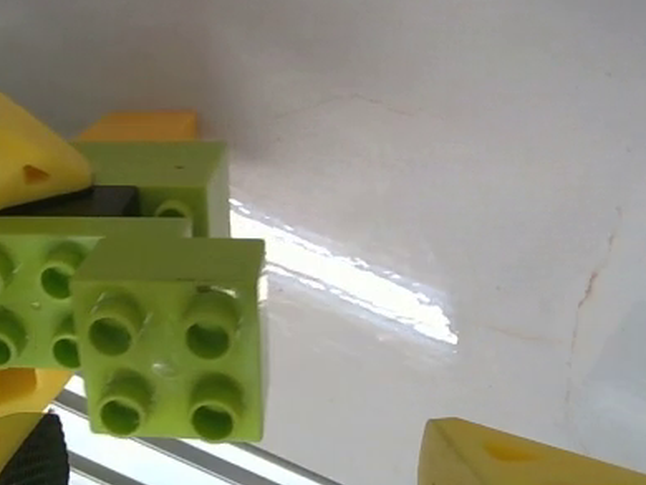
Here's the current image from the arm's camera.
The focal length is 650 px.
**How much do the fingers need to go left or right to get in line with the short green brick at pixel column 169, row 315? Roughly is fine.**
My estimate is 1 cm to the left.

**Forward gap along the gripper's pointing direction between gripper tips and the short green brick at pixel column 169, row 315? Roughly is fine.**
Close to 2 cm.

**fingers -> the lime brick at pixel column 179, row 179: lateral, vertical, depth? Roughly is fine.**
1 cm to the left, 1 cm up and 7 cm forward to reach the lime brick at pixel column 179, row 179.

